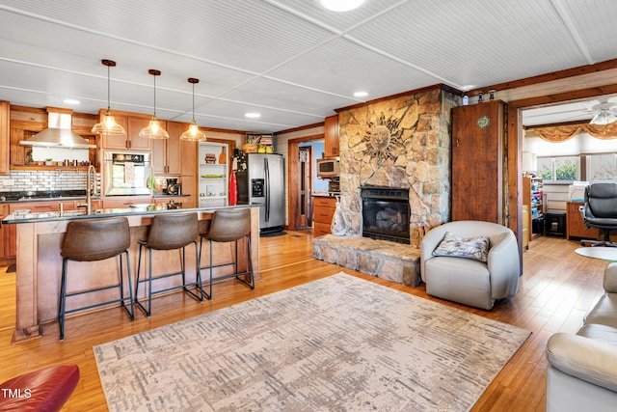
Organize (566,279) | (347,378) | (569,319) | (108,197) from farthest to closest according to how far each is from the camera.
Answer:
(108,197), (566,279), (569,319), (347,378)

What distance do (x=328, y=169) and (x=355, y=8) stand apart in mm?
3784

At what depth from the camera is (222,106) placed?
5082mm

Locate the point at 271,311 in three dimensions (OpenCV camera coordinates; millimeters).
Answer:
(-360, 1018, 3033)

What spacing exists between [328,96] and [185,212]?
262 cm

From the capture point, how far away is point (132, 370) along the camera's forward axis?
6.85ft

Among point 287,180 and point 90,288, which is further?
point 287,180

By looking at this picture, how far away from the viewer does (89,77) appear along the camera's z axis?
365 centimetres

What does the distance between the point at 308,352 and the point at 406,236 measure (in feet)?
9.13

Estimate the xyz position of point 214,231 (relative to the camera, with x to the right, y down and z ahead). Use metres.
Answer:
(-1.01, 0.27, 3.37)

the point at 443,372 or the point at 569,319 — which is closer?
the point at 443,372

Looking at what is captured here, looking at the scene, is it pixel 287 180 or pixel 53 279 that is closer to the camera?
pixel 53 279

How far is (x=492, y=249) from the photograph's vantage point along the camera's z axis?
307cm

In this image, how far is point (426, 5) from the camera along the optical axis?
2.17 meters

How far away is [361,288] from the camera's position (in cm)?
368

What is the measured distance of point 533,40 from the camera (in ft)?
8.89

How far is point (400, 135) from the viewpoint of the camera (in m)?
4.48

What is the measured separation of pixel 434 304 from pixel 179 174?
5.23 meters

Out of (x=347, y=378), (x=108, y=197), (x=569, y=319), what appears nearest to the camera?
(x=347, y=378)

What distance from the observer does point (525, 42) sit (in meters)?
2.77

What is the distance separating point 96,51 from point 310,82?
2.22 m

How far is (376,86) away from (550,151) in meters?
5.66

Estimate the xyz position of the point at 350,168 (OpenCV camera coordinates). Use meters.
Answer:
(0.71, -0.63, 5.27)
